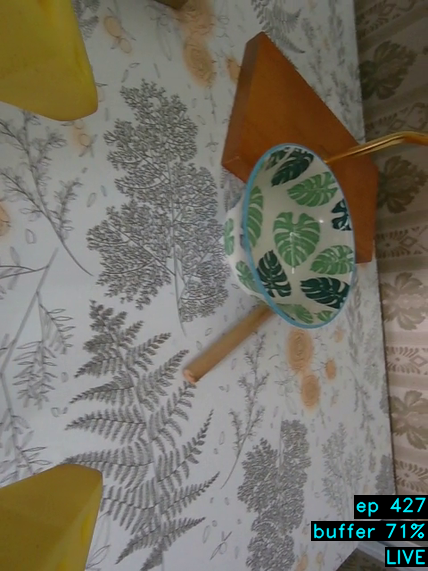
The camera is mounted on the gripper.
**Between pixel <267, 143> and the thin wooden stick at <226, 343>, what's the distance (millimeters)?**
156 millimetres.

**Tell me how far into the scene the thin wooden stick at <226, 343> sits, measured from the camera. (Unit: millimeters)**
236 millimetres.

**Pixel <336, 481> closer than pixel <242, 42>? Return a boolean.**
False

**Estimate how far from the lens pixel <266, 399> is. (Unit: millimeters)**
273 millimetres.

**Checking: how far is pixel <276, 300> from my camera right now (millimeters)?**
256 millimetres.

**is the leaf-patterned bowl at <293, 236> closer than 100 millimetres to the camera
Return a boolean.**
False

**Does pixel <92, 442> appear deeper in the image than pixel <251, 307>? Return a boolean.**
False

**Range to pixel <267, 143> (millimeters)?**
267 millimetres.

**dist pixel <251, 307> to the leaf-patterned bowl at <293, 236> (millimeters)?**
66 millimetres.

